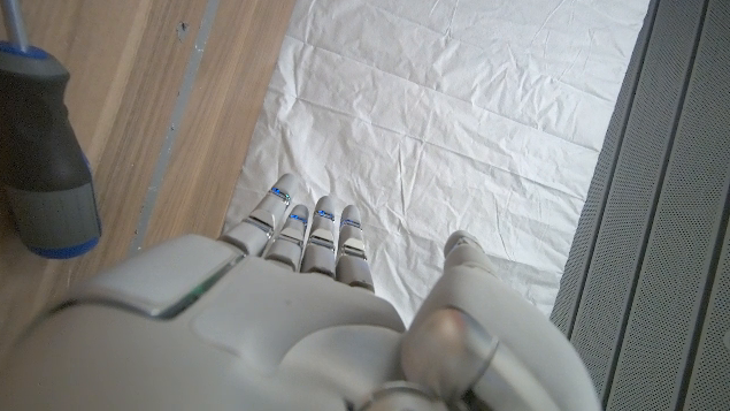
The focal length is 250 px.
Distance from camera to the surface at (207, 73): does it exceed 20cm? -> Yes
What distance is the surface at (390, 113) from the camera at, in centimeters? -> That's 58.2cm.
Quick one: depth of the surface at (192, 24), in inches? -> Estimated at 9.8in.
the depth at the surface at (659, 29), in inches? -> Close to 55.3in.
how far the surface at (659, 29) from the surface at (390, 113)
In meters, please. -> My estimate is 1.831m.
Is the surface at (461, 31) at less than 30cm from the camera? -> No
